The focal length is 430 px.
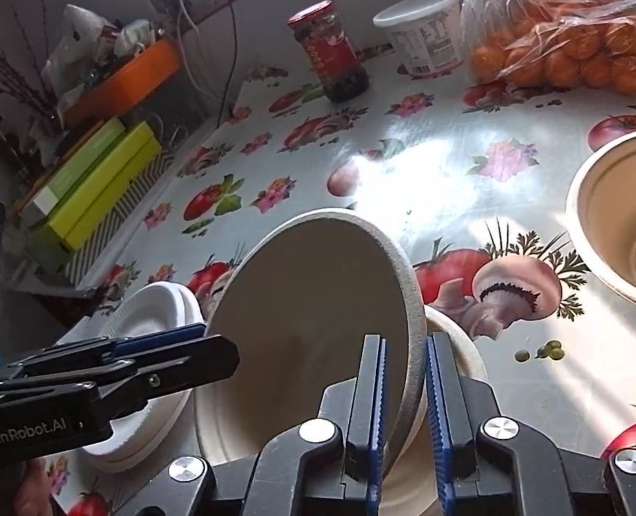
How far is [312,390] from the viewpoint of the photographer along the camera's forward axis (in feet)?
0.645

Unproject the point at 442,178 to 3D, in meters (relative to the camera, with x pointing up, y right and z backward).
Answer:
(0.065, 0.101, -0.334)

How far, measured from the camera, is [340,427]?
0.085m

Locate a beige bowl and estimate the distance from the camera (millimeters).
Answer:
[315, 313], 198 millimeters

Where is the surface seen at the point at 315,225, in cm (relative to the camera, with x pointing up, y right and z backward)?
(1.4, -0.1, -18.0)

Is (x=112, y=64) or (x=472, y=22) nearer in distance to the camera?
(x=472, y=22)

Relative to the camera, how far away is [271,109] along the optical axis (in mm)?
694

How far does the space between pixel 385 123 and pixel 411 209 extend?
0.538ft

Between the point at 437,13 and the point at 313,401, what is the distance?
0.439 metres

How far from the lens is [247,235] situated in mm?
430

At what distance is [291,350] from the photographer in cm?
20.5

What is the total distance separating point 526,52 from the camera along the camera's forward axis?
33.7 cm

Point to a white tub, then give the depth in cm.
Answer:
(423, 34), 44.2 cm

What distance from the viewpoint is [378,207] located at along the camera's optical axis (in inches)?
13.81

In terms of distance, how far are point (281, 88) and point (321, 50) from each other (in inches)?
9.93

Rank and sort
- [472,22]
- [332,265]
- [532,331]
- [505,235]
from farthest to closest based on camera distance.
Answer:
[472,22] > [505,235] > [532,331] > [332,265]

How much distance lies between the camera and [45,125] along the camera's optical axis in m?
0.911

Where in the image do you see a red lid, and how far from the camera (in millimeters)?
(310, 11), 484 millimeters

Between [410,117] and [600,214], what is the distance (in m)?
0.284

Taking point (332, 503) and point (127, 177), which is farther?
point (127, 177)
